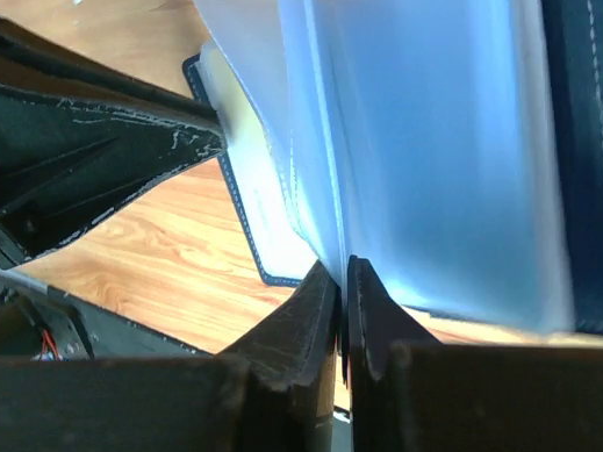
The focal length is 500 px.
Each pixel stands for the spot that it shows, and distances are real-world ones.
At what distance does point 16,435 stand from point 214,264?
0.784ft

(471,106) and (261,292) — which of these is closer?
(471,106)

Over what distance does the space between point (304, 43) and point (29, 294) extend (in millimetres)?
449

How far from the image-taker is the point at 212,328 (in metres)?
0.306

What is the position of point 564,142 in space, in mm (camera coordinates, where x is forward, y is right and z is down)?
(118, 65, -21)

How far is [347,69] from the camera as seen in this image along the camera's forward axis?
144 mm

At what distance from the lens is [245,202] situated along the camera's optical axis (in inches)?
8.29

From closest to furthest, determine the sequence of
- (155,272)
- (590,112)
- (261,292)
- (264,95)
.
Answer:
(590,112) → (264,95) → (261,292) → (155,272)

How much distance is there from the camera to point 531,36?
112 mm

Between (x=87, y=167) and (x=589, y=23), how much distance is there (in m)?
0.156

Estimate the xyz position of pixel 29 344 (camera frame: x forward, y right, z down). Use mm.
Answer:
(486, -251, 110)

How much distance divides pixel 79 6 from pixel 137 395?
25.7 centimetres

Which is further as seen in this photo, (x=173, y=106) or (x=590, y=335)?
(x=173, y=106)

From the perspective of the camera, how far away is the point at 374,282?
0.117 metres

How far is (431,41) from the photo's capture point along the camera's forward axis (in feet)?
0.412

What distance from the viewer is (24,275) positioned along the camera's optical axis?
1.668 feet

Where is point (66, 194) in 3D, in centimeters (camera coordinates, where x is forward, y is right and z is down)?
(17.8, -8.1, -1.1)

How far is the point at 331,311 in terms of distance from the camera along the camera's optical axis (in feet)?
0.357

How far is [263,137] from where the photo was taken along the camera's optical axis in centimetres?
18.1

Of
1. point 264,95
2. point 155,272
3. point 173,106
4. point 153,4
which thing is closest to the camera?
point 264,95

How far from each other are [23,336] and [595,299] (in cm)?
49.4

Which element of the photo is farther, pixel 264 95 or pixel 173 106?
pixel 173 106

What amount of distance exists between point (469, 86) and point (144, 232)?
22.9 centimetres
